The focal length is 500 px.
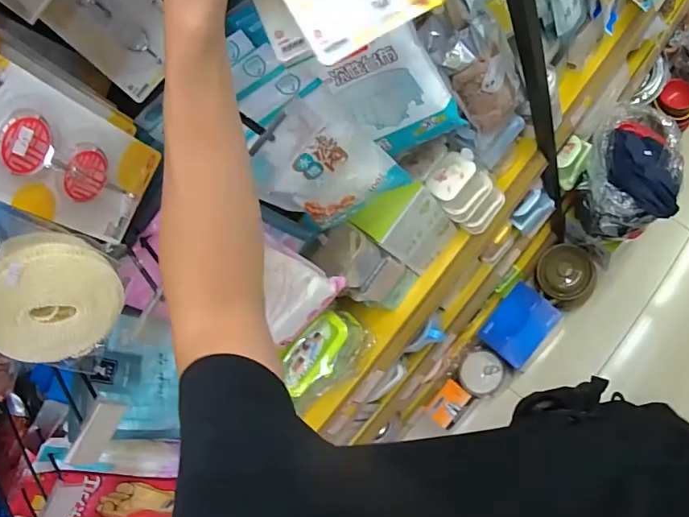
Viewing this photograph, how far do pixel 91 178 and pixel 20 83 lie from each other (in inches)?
4.37

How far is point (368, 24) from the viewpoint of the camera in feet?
0.990

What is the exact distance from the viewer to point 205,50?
0.942ft

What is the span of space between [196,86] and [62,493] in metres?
0.447

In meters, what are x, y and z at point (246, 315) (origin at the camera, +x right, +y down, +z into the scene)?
(-0.074, 0.042, 0.367)

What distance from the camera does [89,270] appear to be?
381 mm

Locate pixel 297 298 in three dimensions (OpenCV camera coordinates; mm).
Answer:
(-66, 56, 692)

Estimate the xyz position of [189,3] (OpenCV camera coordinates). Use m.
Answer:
(-0.098, -0.154, 0.263)

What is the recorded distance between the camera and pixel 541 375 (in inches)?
58.91

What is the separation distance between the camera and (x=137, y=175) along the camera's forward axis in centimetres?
44.1

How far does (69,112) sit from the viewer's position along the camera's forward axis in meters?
0.348

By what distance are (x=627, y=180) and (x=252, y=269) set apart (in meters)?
0.989

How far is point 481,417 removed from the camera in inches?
55.47

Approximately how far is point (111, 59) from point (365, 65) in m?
0.304

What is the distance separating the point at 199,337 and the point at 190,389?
0.130ft

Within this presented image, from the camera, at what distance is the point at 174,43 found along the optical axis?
0.907 ft

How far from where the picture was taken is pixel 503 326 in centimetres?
130.4
